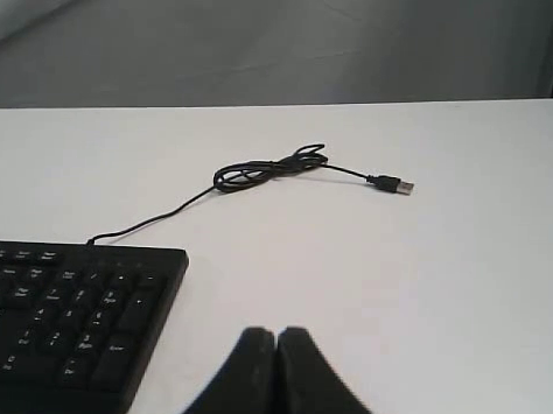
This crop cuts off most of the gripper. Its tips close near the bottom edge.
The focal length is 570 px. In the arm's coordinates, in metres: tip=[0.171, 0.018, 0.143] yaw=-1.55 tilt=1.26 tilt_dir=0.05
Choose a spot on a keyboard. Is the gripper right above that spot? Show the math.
Keyboard: at (26, 330)
Spot straight below the gripper: below the image
Offset right in the image: about -0.144 m
Offset up in the image: about 0.150 m
Image right, in the arm's axes = (cos(yaw), sin(yaw)) = (cos(-1.55), sin(-1.55)) = (0.021, -1.000)
Image up, in the arm's axes = (-sin(yaw), cos(yaw)) = (1.000, 0.021)
Move = offset right * image right + offset up * image up = -0.144 * (0.021, -1.000) + 0.150 * (1.000, 0.021) = (0.147, 0.147) m
Goal = tip + move = (0.171, 0.018) + (0.147, 0.147) = (0.318, 0.165) m
Length of the move = sqrt(0.147^2 + 0.147^2) = 0.208 m
Lined up (within 0.02 m)? 0.208 >= 0.02, so no
